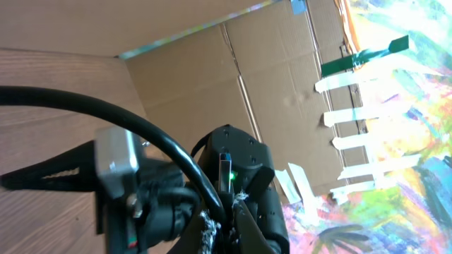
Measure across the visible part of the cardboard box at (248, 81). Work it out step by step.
True size ~ 64.8 cm
Endpoints: (226, 22), (281, 169)
Size in pixels = sqrt((281 - 226)**2 + (169 - 22)**2) = 157 px
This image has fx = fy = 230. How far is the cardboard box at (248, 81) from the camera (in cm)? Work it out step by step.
Distance from the camera = focal length * true size / size in pixels = 230 * 64.8 / 157 = 94.9 cm
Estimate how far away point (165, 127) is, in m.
1.01
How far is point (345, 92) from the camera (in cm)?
89.7
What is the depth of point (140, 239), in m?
0.18
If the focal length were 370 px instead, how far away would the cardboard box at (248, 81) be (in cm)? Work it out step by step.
Distance from the camera = focal length * true size / size in pixels = 370 * 64.8 / 157 = 152.7 cm
